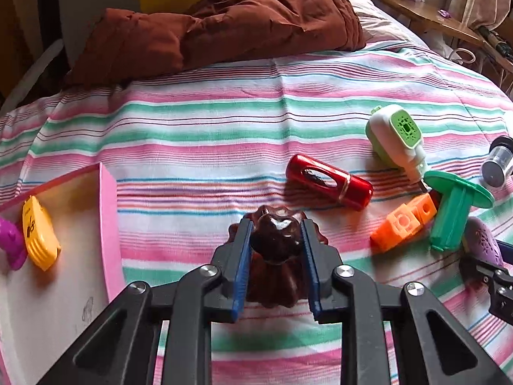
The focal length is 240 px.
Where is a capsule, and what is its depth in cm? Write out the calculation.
Position in the image: (329, 181)
Endpoints: (288, 162), (370, 199)
Size in the image = √((370 − 288)² + (199 − 162)²) = 90 px
Physical size ≈ 7.1 cm
Depth = focal length × physical size / size in the image = 240 × 7.1 / 90 = 18.9 cm
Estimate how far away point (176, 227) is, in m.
0.163
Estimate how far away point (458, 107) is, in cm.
29.8
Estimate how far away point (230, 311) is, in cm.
6.0
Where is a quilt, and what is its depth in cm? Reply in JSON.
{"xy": [224, 21], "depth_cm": 26.9}
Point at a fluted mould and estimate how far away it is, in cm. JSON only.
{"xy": [277, 240], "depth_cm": 10.1}
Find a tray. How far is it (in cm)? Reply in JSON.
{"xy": [106, 221], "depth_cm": 13.4}
